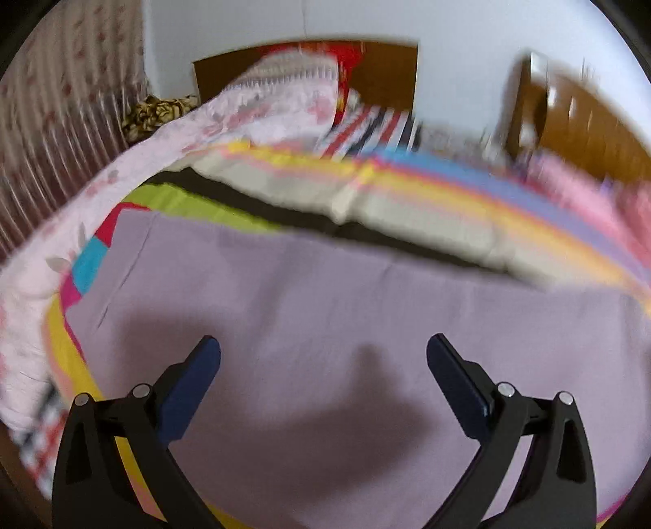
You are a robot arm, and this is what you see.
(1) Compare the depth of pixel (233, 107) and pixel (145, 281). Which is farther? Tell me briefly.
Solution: Pixel (233, 107), I'd say.
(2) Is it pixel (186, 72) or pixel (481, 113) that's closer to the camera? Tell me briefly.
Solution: Pixel (481, 113) is the nearer one.
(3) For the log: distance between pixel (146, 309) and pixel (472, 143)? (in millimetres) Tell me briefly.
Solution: Close to 1424mm.
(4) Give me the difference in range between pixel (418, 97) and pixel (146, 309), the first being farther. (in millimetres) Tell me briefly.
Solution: It's 929mm farther away.
